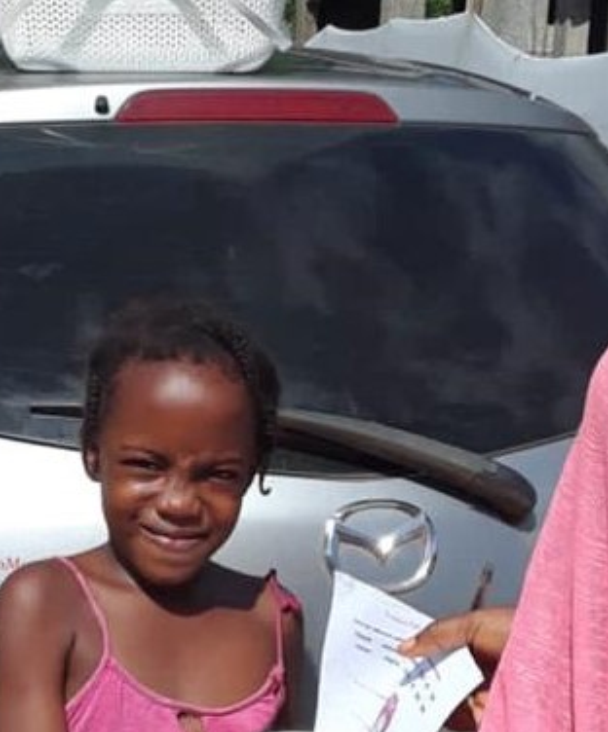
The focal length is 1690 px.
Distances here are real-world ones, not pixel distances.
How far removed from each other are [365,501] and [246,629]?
0.26 m

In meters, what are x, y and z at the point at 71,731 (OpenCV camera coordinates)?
(-0.27, 0.43, 2.04)

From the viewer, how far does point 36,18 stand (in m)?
2.93

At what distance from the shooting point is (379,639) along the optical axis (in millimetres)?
1748

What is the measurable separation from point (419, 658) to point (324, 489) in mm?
637

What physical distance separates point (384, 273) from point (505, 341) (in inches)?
8.6

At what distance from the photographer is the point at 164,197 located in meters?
2.69

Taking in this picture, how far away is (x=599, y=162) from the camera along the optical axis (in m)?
2.99

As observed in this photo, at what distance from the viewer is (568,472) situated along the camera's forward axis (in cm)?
129

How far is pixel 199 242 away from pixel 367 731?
115 centimetres

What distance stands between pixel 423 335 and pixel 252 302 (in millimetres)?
269

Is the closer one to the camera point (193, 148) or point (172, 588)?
point (172, 588)

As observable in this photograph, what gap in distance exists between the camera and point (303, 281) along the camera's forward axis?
2636mm

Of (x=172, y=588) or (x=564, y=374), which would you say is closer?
(x=172, y=588)

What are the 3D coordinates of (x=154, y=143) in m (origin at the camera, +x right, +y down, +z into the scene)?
(-0.24, -0.36, 2.72)

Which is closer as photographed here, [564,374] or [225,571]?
[225,571]

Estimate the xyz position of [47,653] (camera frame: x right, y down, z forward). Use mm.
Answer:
(-301, 337, 2033)

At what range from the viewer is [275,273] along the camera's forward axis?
2.64 m

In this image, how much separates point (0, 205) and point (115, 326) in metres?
0.54

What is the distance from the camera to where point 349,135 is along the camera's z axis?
9.14 feet

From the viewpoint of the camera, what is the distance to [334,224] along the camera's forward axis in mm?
2716
